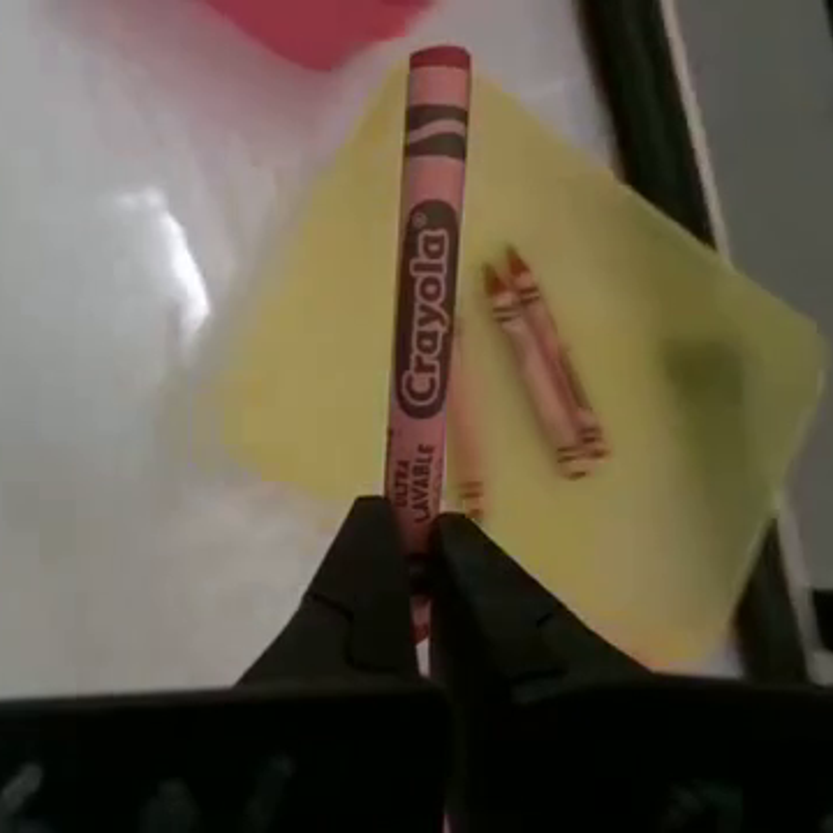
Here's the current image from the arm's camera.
The salmon crayon near x=436, y=142 is how far from the camera? (in centimeters)
The distance between the lens and the salmon crayon near x=436, y=142 is 9.2 cm.
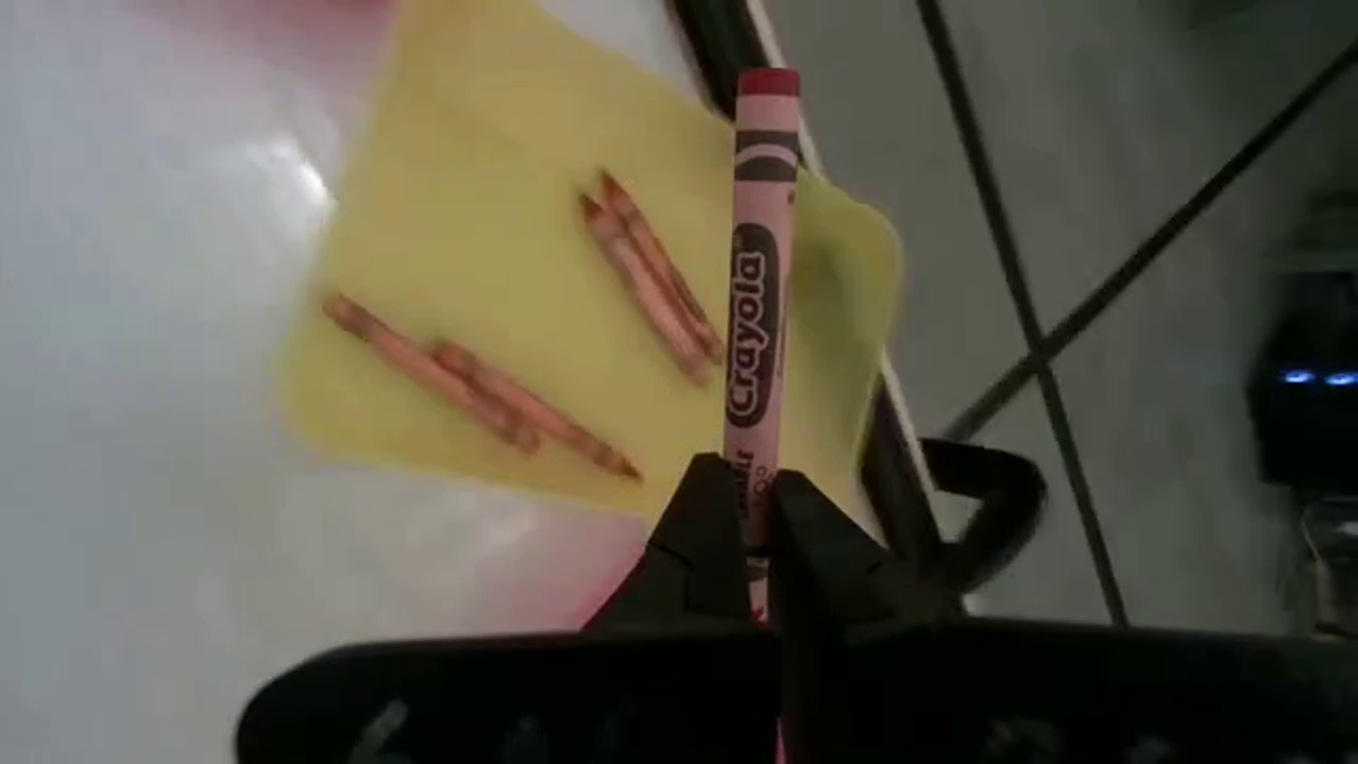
The pink-red crayon near x=771, y=92 is how far from the camera? (in centimeters)
The distance between the lens and the pink-red crayon near x=771, y=92 is 8.9 cm.
